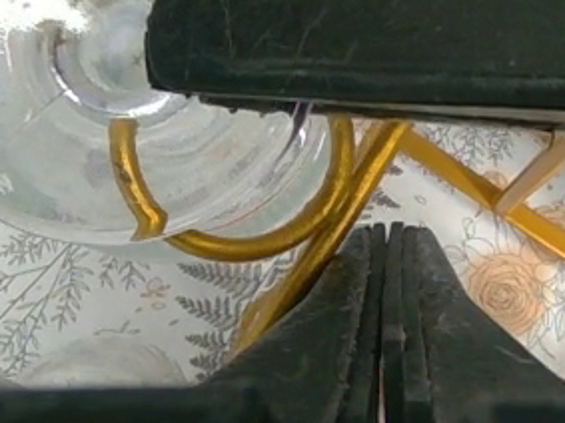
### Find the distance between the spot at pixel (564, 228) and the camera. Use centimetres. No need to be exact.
45 centimetres.

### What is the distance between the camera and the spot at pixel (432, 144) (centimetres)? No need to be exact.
46 centimetres.

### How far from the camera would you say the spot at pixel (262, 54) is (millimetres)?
106 millimetres.

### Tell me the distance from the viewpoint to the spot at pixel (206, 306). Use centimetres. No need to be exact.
46 centimetres.

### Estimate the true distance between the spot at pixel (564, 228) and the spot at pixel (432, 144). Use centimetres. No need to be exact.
8 centimetres.

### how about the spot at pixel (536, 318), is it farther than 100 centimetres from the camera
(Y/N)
N.

